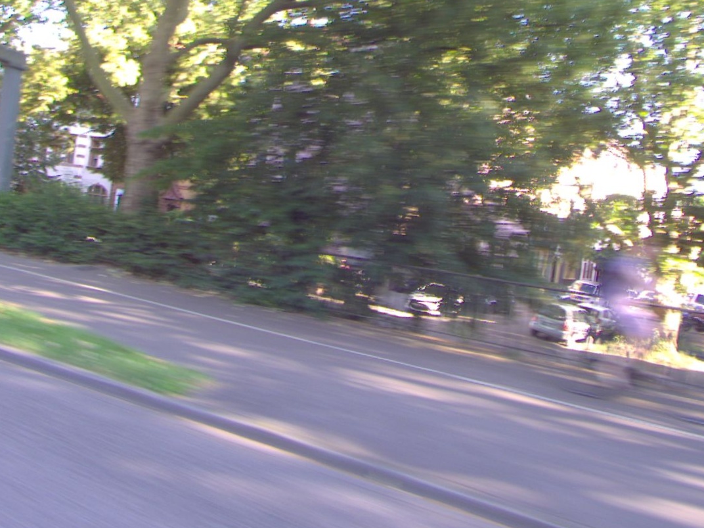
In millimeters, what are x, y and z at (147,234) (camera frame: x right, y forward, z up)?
(-3956, 12516, 550)

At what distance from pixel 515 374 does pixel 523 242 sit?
294 centimetres

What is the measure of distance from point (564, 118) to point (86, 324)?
829 centimetres

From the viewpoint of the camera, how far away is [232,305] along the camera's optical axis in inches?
424

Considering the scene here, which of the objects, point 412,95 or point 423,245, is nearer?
point 423,245

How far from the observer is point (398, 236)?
33.4ft

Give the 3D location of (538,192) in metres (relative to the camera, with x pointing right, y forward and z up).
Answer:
(2.83, 9.82, 1.05)

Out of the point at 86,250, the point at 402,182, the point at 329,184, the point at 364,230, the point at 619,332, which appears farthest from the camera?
the point at 86,250

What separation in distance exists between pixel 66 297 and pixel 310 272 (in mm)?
3744

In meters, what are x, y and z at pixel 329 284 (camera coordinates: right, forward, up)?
(-0.37, 10.65, -0.33)

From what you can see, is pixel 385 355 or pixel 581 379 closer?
pixel 581 379

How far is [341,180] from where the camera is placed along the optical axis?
422 inches

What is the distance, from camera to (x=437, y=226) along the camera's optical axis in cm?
979

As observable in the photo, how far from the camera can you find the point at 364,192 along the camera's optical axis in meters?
10.8

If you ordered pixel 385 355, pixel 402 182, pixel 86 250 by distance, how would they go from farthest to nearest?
pixel 86 250 > pixel 402 182 > pixel 385 355

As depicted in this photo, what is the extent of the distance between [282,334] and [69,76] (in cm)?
2450

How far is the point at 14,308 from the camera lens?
323 inches

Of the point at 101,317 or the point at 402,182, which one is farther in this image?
the point at 402,182

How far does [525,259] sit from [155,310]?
5705 millimetres

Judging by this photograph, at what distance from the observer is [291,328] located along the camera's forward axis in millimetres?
9282

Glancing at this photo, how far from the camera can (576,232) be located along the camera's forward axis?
9.86 m

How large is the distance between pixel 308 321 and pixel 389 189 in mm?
2372

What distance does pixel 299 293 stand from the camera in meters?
10.9
